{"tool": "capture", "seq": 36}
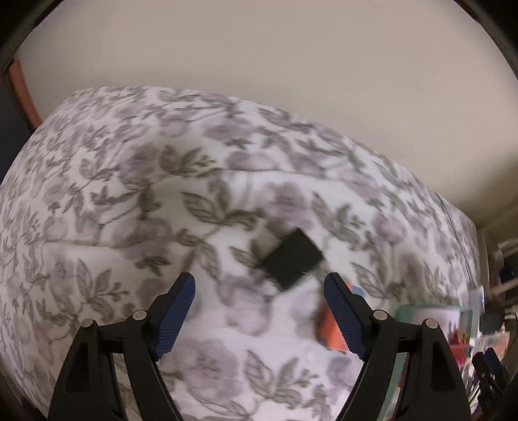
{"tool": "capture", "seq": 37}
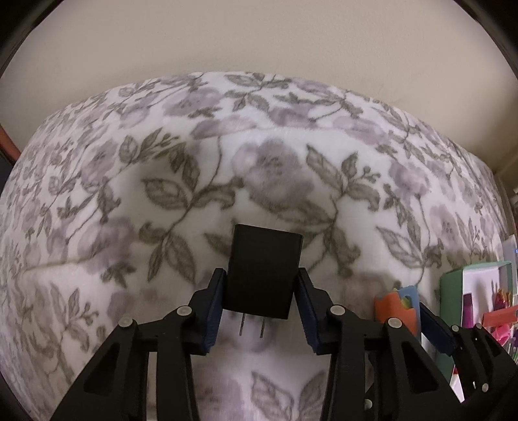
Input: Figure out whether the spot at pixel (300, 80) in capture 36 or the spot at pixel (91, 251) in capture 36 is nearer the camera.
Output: Between the spot at pixel (91, 251) in capture 36 and the spot at pixel (300, 80) in capture 36, the one that comes first in depth is the spot at pixel (91, 251) in capture 36.
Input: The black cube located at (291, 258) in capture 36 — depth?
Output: Looking through the camera, the black cube located at (291, 258) in capture 36 is about 17.9 cm away.
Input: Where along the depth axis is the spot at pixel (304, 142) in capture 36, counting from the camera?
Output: The camera is separated from the spot at pixel (304, 142) in capture 36 by 27.9 cm.
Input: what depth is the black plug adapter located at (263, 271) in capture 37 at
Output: Measured from the camera, the black plug adapter located at (263, 271) in capture 37 is 10.9 cm away.
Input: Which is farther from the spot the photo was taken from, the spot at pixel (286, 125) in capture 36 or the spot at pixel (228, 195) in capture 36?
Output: Comparing the spot at pixel (228, 195) in capture 36 and the spot at pixel (286, 125) in capture 36, the more distant object is the spot at pixel (286, 125) in capture 36.
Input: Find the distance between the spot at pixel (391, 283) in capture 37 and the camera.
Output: The distance between the lens and the spot at pixel (391, 283) in capture 37 is 13.2 cm.
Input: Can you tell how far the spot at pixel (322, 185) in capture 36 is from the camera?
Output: In camera coordinates, the spot at pixel (322, 185) in capture 36 has a depth of 24.8 cm.
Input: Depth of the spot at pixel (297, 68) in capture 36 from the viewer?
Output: The spot at pixel (297, 68) in capture 36 appears at a camera distance of 24.3 cm.
